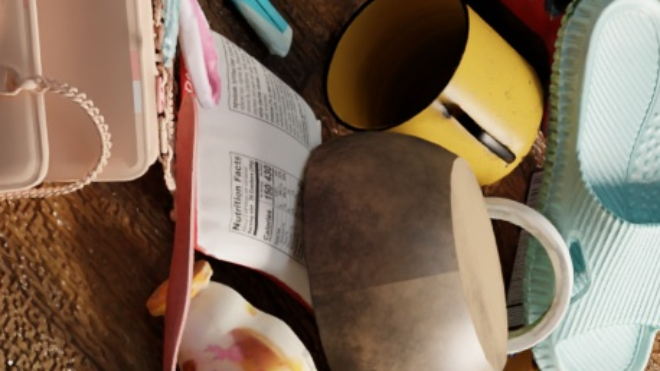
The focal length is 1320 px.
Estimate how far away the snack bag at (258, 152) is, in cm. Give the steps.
Endpoints: (217, 34), (306, 303)
Real size ≈ 14.6 cm
Size in pixels = sqrt((306 - 217)^2 + (303 - 34)^2) = 283 px
Distance from the camera = focal length * real size / size in pixels = 1320 * 14.6 / 283 = 68.1 cm
